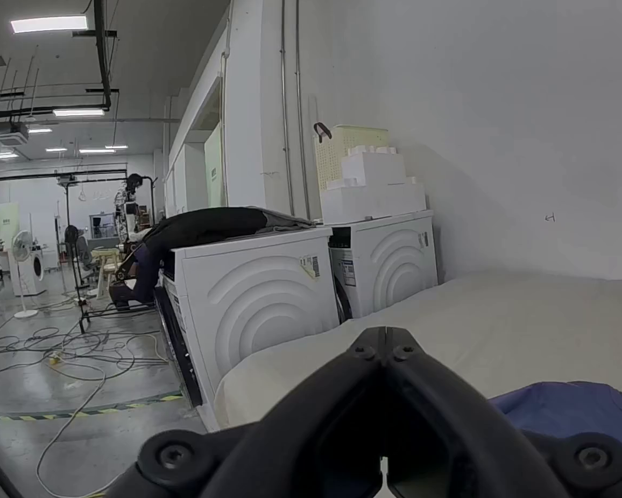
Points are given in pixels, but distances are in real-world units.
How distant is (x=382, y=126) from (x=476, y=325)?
1462 millimetres

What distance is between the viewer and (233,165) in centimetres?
244.9

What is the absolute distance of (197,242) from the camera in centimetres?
98.5

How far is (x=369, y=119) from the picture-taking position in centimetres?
191.4

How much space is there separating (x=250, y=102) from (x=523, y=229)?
1942 mm

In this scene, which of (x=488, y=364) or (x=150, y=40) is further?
(x=150, y=40)

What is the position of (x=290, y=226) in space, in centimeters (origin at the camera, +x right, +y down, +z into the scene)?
(-8.5, -9.0, 124.9)

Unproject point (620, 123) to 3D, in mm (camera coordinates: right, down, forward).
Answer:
(1182, -450, 672)

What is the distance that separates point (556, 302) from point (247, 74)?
2.39 meters

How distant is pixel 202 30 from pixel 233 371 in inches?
214.97

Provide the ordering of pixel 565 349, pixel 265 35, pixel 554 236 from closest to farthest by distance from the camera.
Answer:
pixel 565 349 < pixel 554 236 < pixel 265 35

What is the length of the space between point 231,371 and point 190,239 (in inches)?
16.70

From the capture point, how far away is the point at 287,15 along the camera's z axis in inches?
75.09

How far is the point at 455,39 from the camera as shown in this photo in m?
1.23

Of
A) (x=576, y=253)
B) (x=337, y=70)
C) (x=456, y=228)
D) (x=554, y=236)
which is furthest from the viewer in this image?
(x=337, y=70)

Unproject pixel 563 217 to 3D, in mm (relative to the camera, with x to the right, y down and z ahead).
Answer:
(1065, -96, 990)

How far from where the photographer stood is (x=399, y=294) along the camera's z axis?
133.7cm

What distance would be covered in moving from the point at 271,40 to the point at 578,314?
2.39 m

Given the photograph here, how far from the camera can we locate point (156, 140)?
6.50 meters

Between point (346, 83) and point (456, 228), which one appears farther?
point (346, 83)

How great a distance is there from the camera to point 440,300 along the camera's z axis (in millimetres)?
1069

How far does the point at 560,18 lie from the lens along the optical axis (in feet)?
2.39
